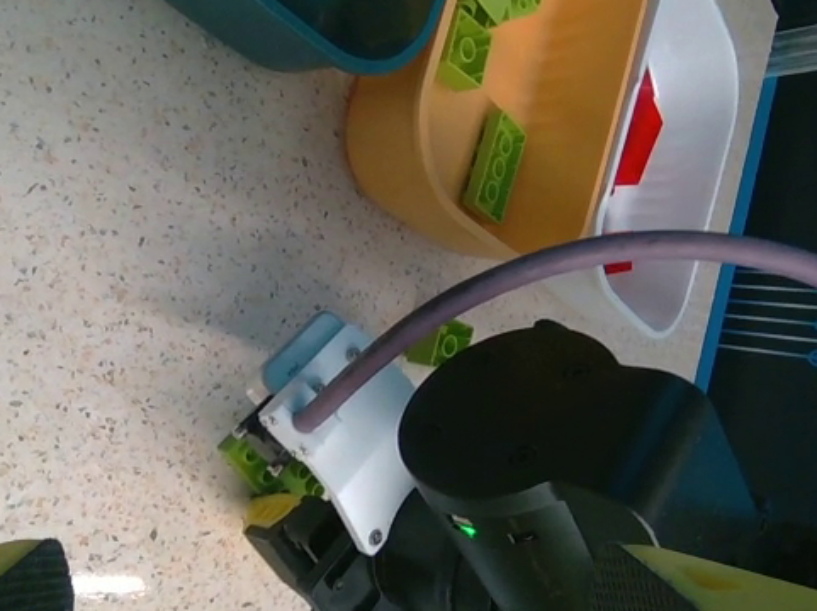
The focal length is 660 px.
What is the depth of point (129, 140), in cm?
27.1
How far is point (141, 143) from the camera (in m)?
0.274
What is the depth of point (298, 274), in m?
0.337
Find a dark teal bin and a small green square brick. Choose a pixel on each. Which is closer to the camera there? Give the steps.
Dark teal bin: at (360, 21), depth ≈ 30.8 cm
Small green square brick: at (462, 63), depth ≈ 36.6 cm
Depths: 30.8 < 36.6
Closer to the camera: dark teal bin
